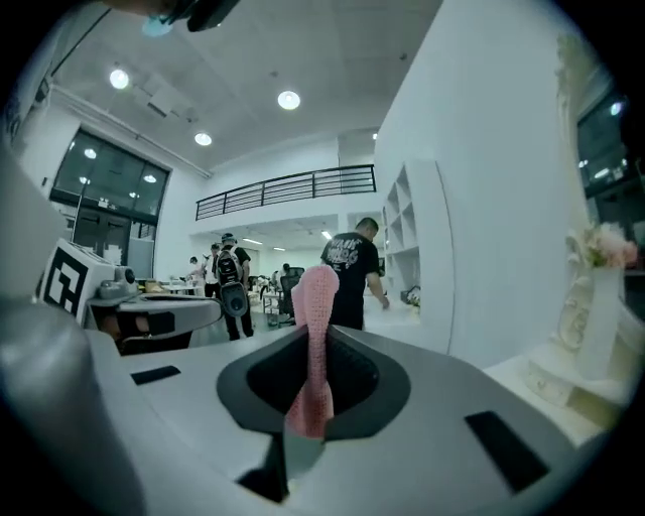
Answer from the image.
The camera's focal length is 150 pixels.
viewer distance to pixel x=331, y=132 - 3.57 m
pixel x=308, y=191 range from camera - 3.66 m
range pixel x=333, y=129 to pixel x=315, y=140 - 0.60 m
